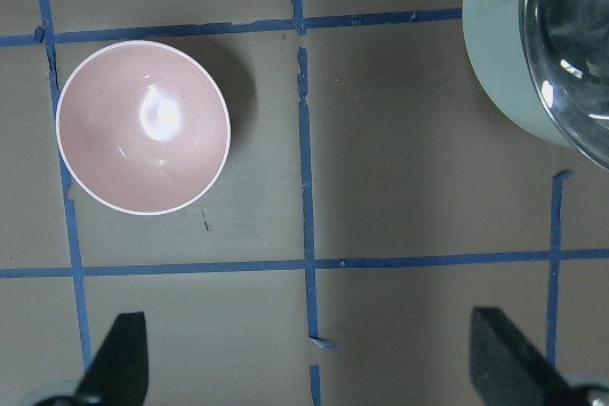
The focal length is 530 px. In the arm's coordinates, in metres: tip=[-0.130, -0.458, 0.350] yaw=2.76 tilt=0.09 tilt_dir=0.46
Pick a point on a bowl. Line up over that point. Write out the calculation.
Bowl: at (142, 118)
Spot straight below the gripper: (297, 131)
Offset right in the image ~ -0.149 m
Offset up in the image ~ 0.015 m
Image right, in the arm's axes = (cos(yaw), sin(yaw)) = (cos(2.76), sin(2.76)) = (-0.928, 0.372)
Image up, in the arm's axes = (-sin(yaw), cos(yaw)) = (-0.372, -0.928)
Move = offset right * image right + offset up * image up = -0.149 * (-0.928, 0.372) + 0.015 * (-0.372, -0.928) = (0.133, -0.069) m
Target = tip + move = (-0.130, -0.458) + (0.133, -0.069) = (0.003, -0.527) m
Length of the move = sqrt(0.133**2 + (-0.069)**2) = 0.150 m
Lined up before the move (within 0.02 m)? 0.150 >= 0.02, so no
